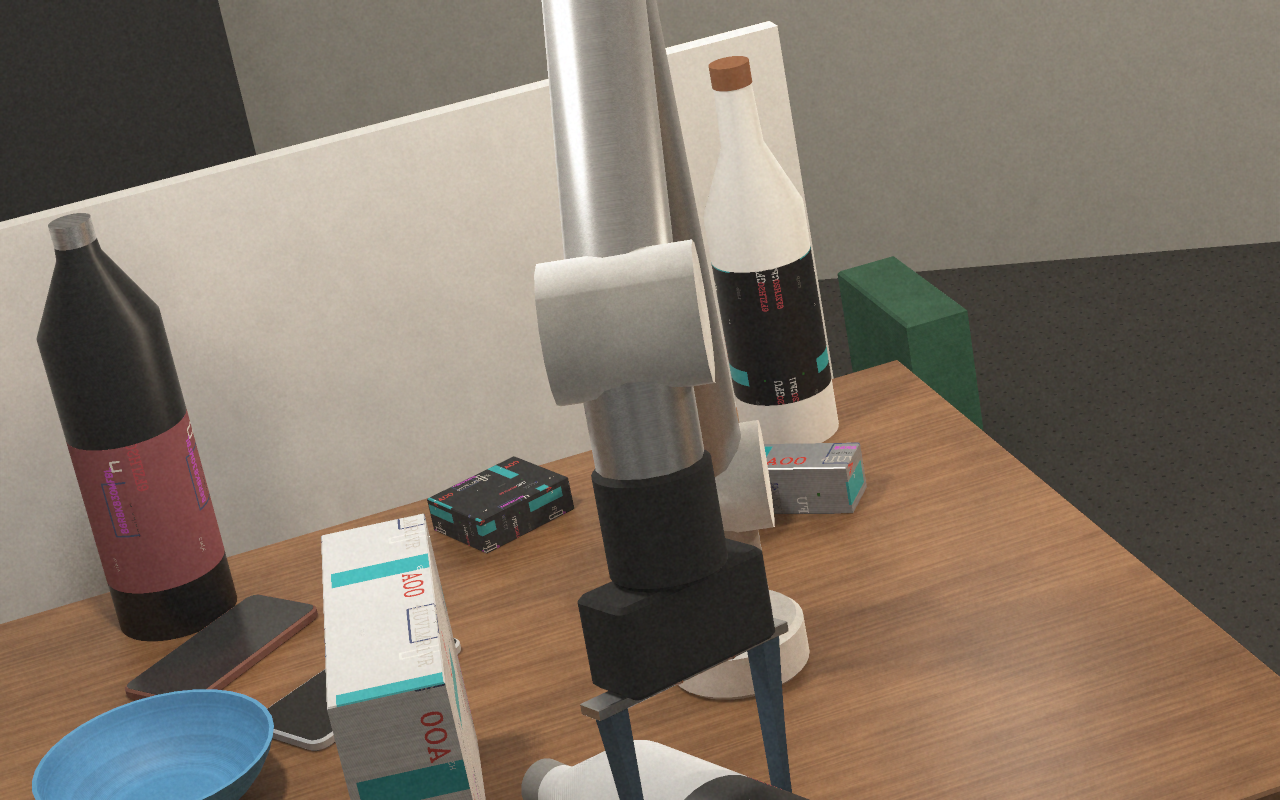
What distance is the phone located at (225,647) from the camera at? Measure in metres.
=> 1.83
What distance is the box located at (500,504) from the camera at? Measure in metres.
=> 1.92
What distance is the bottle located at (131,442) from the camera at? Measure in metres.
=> 1.82
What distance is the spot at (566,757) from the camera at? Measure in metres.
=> 1.63
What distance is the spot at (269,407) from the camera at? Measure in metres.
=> 2.18
